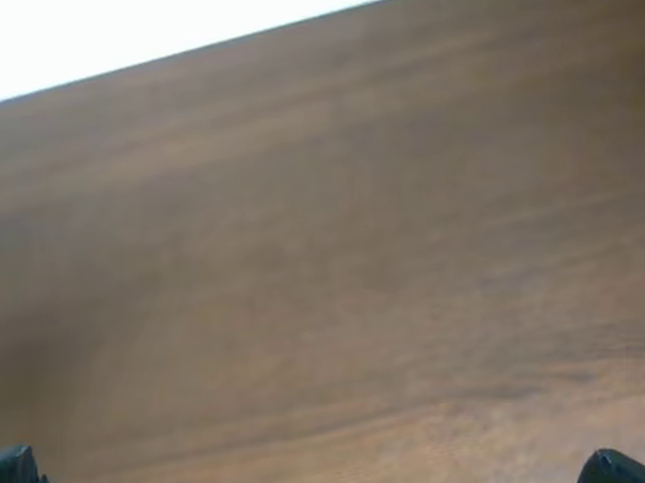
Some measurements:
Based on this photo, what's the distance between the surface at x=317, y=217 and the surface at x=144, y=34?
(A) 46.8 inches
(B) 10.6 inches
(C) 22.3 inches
B

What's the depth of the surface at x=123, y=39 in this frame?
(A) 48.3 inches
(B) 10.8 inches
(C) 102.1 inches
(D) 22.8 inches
D

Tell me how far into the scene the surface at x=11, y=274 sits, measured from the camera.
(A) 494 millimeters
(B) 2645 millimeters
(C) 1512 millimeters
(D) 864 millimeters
A

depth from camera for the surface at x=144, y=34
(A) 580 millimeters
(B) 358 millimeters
A

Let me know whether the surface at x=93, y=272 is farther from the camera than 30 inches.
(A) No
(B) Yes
A

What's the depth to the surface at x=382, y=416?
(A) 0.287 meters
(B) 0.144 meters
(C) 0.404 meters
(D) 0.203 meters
C

